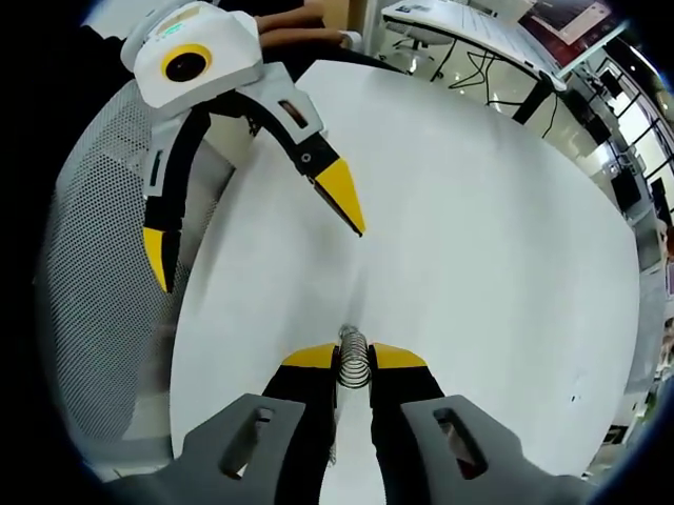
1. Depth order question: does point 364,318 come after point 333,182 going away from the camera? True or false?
true
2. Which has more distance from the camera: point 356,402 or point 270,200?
point 270,200
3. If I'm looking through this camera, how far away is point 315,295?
19.0 centimeters
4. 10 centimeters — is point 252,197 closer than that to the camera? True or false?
false
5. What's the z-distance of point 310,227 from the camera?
20.8 centimeters
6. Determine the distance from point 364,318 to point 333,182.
11.8 centimeters
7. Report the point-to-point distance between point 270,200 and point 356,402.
21.1 centimeters
